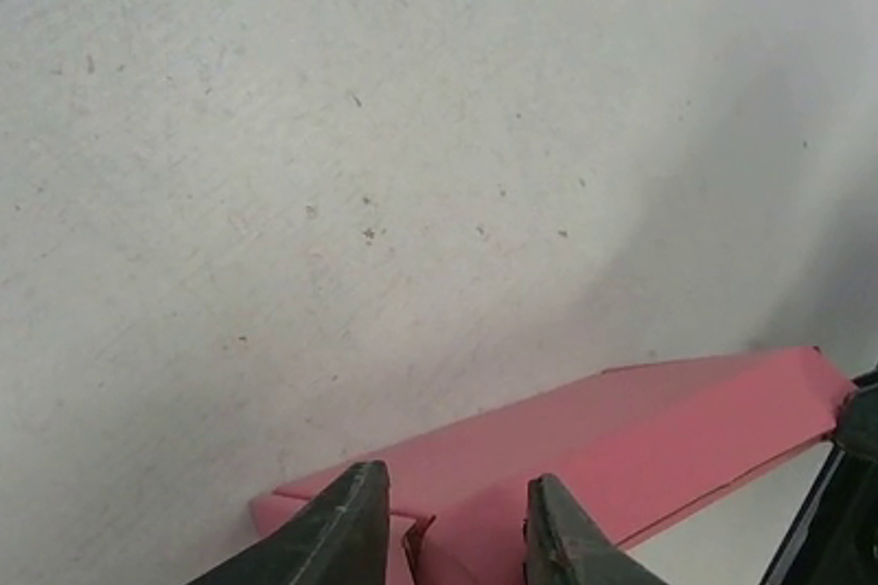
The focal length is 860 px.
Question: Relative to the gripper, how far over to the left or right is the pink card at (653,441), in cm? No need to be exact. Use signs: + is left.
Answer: -4

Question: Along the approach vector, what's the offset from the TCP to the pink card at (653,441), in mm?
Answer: 24

